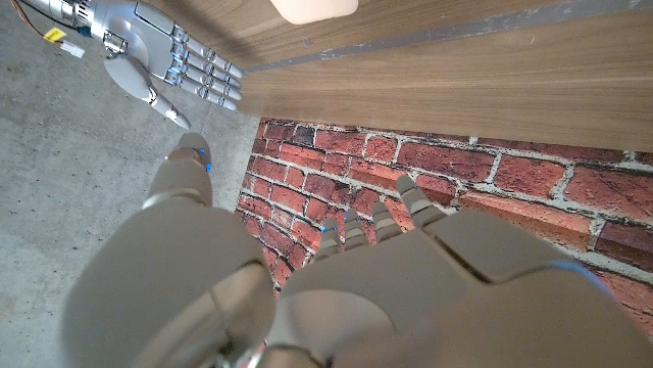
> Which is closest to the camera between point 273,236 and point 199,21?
point 199,21
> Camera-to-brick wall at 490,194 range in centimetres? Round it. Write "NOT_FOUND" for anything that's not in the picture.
42 cm
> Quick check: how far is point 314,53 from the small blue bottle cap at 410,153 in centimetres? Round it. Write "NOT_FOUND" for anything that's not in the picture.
NOT_FOUND
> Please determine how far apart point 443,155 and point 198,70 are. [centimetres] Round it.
49 cm
